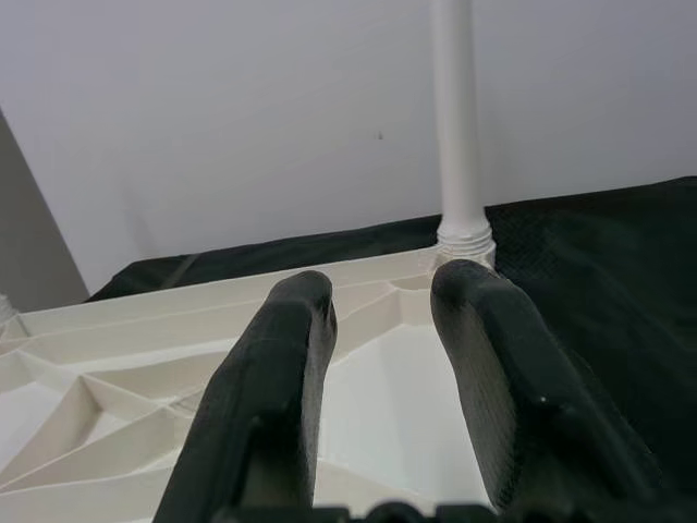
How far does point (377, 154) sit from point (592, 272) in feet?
1.06

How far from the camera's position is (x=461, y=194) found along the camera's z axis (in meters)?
0.38

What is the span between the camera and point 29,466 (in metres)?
0.25

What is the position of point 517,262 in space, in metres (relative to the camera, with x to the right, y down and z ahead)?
(0.163, 0.002, 0.441)

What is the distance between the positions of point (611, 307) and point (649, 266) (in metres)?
0.09

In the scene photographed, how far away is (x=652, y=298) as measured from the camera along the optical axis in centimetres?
34.9

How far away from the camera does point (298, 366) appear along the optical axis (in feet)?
0.21

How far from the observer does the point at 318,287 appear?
0.09 m

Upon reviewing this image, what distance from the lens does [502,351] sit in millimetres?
64

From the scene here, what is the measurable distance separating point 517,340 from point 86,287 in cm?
83.7

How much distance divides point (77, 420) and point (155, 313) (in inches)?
4.46

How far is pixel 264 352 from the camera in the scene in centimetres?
6.5

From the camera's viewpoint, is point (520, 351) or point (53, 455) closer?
point (520, 351)

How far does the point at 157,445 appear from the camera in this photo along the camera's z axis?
0.26 meters

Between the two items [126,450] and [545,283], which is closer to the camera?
[126,450]

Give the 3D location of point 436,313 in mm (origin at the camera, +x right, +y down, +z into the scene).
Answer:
(19, 12, 101)

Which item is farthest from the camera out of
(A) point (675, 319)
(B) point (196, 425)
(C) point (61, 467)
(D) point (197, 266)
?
(D) point (197, 266)

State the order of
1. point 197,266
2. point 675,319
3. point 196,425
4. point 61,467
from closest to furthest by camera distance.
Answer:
point 196,425
point 61,467
point 675,319
point 197,266

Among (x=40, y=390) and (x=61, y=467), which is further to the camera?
(x=40, y=390)

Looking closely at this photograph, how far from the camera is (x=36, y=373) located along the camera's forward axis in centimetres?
36.3

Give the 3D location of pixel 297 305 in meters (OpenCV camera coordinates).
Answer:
(-0.010, 0.008, 0.077)

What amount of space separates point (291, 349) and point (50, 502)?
232mm

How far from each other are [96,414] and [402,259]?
0.875 ft
